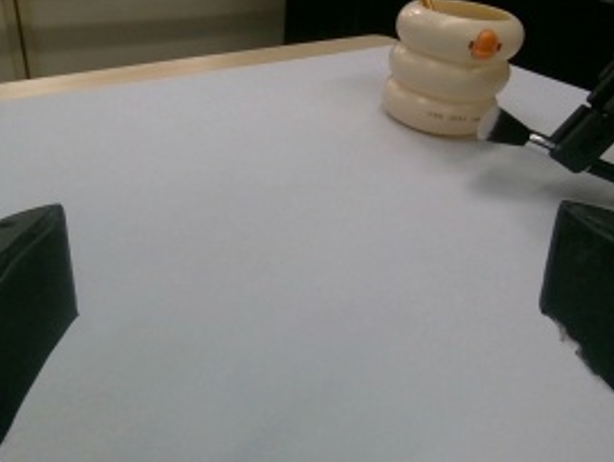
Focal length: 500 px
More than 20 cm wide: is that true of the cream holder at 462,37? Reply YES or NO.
NO.
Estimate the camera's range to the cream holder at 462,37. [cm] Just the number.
37.8
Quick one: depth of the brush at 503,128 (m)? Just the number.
0.345
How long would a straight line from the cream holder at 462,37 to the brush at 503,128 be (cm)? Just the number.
8.2
